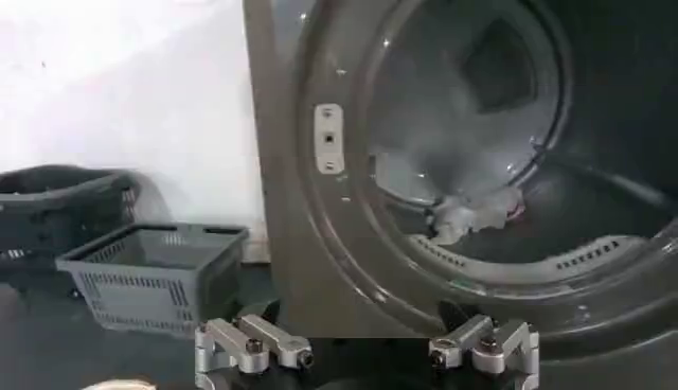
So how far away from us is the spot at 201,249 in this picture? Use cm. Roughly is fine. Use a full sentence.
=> In this image, the depth of the spot at 201,249 is roughly 6 centimetres.
